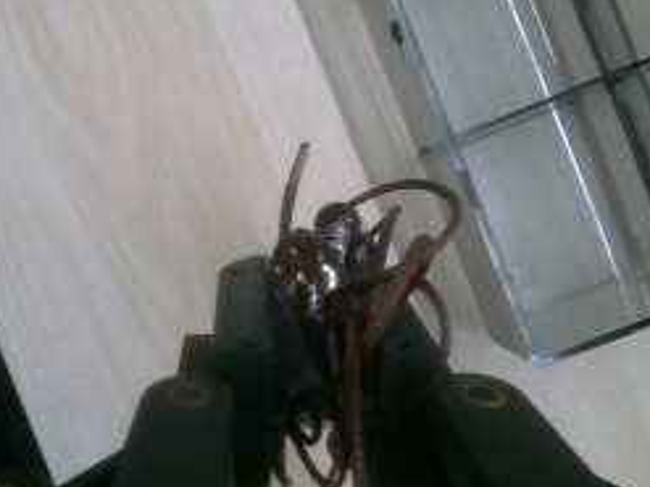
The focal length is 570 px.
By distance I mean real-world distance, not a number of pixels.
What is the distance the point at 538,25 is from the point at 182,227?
13.2cm

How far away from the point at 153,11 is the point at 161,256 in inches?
3.23

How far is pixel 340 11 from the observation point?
19.2cm

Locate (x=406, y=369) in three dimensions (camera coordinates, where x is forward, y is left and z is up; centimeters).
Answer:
(8.0, -1.1, -1.7)

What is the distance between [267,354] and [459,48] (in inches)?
5.80

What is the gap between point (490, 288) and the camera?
0.554 ft

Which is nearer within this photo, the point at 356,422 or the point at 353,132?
the point at 356,422

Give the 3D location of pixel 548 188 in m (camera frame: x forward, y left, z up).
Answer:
(0.196, -0.071, 0.018)

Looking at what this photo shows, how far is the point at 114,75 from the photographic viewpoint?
0.187 metres

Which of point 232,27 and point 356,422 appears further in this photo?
point 232,27

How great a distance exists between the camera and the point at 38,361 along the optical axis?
0.608 ft

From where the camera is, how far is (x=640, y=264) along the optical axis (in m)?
0.199

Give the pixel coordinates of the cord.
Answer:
(353, 285)

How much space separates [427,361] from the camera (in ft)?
0.264

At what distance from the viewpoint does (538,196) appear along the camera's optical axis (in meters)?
0.196

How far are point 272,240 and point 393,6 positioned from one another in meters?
0.079

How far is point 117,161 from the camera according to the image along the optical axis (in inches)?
7.36

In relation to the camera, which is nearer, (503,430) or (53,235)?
(503,430)
